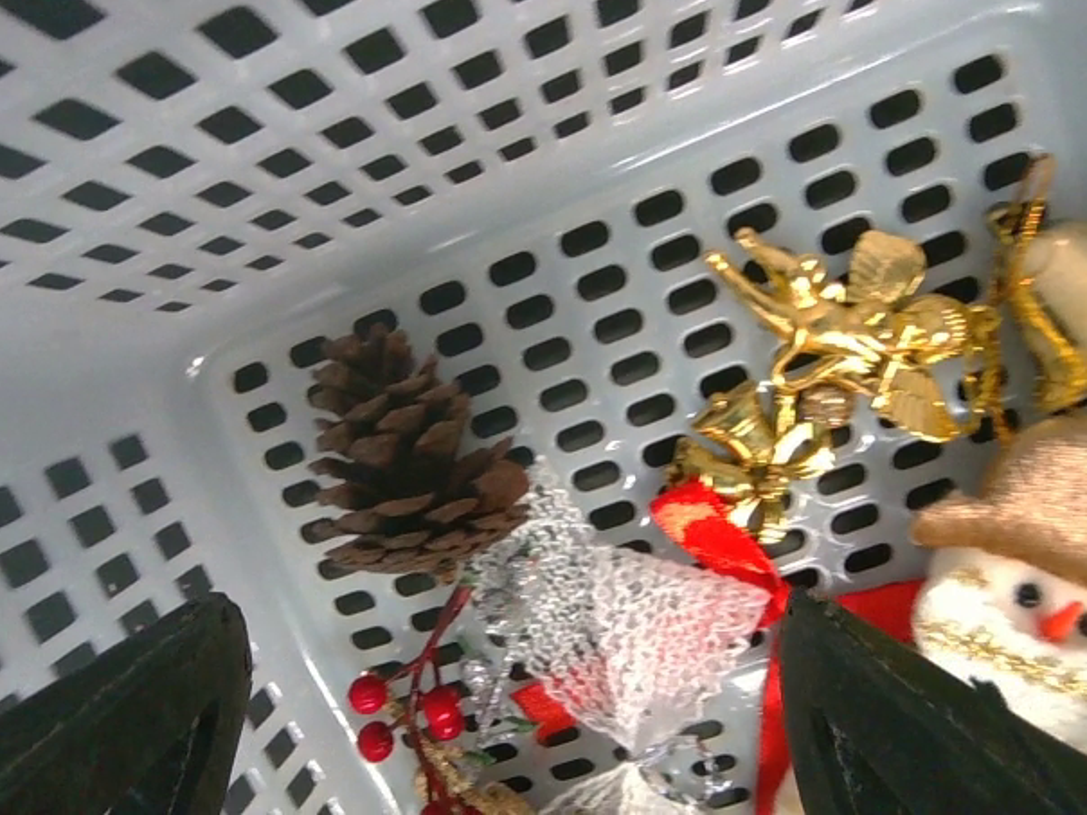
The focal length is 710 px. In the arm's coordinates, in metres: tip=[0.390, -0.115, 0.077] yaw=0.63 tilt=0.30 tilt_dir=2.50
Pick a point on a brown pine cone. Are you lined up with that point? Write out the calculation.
Brown pine cone: pixel (425, 508)
Going straight down, the gripper lands at: (543, 503)
Offset right in the picture ≈ -0.018 m
Offset up in the picture ≈ 0.009 m
Picture right, in the arm's axes = (cos(yaw), sin(yaw)) = (cos(0.63), sin(0.63)) = (0.808, 0.589)
Picture up, in the arm's axes = (-sin(yaw), cos(yaw)) = (-0.589, 0.808)
Move = offset right × picture right + offset up × picture up = -0.018 × (0.808, 0.589) + 0.009 × (-0.589, 0.808) = (-0.020, -0.003) m
Target = tip + move = (0.390, -0.115) + (-0.020, -0.003) = (0.370, -0.118) m
Distance to move = √((-0.020)² + (-0.003)²) = 0.02022 m
Lined up (within 0.02 m)? 0.02022 ≥ 0.02, so no
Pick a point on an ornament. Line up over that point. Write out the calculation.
Ornament: pixel (873, 339)
Going straight down, the gripper lands at: (543, 503)
Offset right in the picture ≈ 0.062 m
Offset up in the picture ≈ 0.037 m
Picture right, in the arm's axes = (cos(yaw), sin(yaw)) = (cos(0.63), sin(0.63)) = (0.808, 0.589)
Picture up, in the arm's axes = (-sin(yaw), cos(yaw)) = (-0.589, 0.808)
Move = offset right × picture right + offset up × picture up = 0.062 × (0.808, 0.589) + 0.037 × (-0.589, 0.808) = (0.028, 0.066) m
Target = tip + move = (0.390, -0.115) + (0.028, 0.066) = (0.418, -0.049) m
Distance to move = √(0.028² + 0.066²) = 0.072 m
Lined up to begin with (within 0.02 m)? 0.072 ≥ 0.02, so no
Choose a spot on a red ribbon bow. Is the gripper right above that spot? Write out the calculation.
Red ribbon bow: pixel (688, 513)
Going straight down, the gripper lands at: (543, 503)
Offset right in the picture ≈ 0.030 m
Offset up in the picture ≈ 0.000 m
Picture right, in the arm's axes = (cos(yaw), sin(yaw)) = (cos(0.63), sin(0.63)) = (0.808, 0.589)
Picture up, in the arm's axes = (-sin(yaw), cos(yaw)) = (-0.589, 0.808)
Move = offset right × picture right + offset up × picture up = 0.030 × (0.808, 0.589) + 0.000 × (-0.589, 0.808) = (0.024, 0.018) m
Target = tip + move = (0.390, -0.115) + (0.024, 0.018) = (0.414, -0.097) m
Distance to move = √(0.024² + 0.018²) = 0.030 m
Lined up (within 0.02 m)? 0.030 ≥ 0.02, so no
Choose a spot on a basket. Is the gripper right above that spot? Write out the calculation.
Basket: pixel (216, 159)
Going straight down, the gripper lands at: (543, 503)
Offset right in the picture ≈ -0.041 m
Offset up in the picture ≈ 0.063 m
Picture right, in the arm's axes = (cos(yaw), sin(yaw)) = (cos(0.63), sin(0.63)) = (0.808, 0.589)
Picture up, in the arm's axes = (-sin(yaw), cos(yaw)) = (-0.589, 0.808)
Move = offset right × picture right + offset up × picture up = -0.041 × (0.808, 0.589) + 0.063 × (-0.589, 0.808) = (-0.070, 0.027) m
Target = tip + move = (0.390, -0.115) + (-0.070, 0.027) = (0.320, -0.088) m
Distance to move = √((-0.070)² + 0.027²) = 0.075 m
Lined up (within 0.02 m)? 0.075 ≥ 0.02, so no
